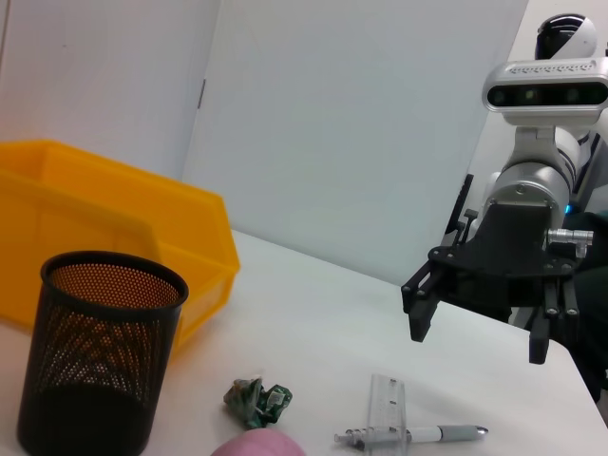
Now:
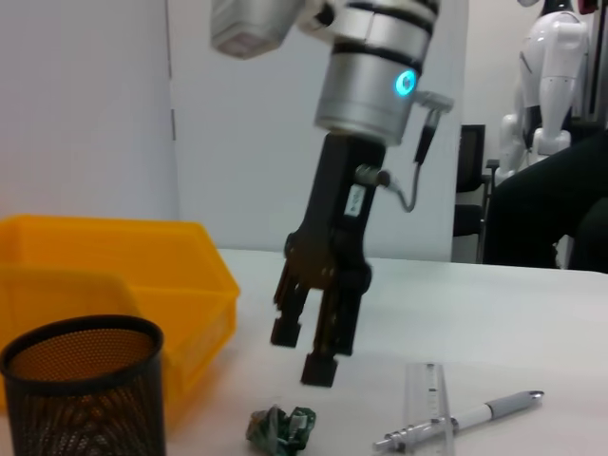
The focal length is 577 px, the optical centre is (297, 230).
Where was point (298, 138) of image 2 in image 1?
[316, 141]
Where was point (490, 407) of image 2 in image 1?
[441, 430]
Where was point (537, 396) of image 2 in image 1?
[482, 432]
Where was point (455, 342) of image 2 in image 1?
[418, 366]
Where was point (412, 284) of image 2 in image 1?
[387, 304]
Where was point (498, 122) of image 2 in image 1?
[487, 176]
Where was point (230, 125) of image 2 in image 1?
[255, 111]
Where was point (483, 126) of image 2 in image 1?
[472, 177]
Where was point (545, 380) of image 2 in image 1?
[492, 419]
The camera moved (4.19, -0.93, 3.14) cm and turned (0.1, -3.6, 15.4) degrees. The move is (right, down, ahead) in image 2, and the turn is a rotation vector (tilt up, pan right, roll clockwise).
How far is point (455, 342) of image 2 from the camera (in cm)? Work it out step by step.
Same point in image 1: (418, 366)
Lens distortion: small
Corrected for the turn = (418, 366) rotated by (-0.1, 3.6, -15.4) degrees = (489, 327)
Disparity in x = 489 − 455 = 34 px
Pixels from centre = 489 − 297 = 192 px
Depth = (focal length × move right − pixels from centre × move ahead) ÷ disparity = (577 × 4.19 − 192 × 3.14) ÷ 34 = (2417.63 − 602.88) ÷ 34 = 1814.75 ÷ 34 = 53.4 cm
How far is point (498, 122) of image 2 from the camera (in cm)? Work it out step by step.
Same point in image 1: (487, 176)
Lens distortion: small
Corrected for the turn = (487, 176) rotated by (-0.1, 3.6, -15.4) degrees = (506, 121)
Disparity in x = 506 − 498 = 8 px, too small to triangulate
Depth ≈ 250.7 cm
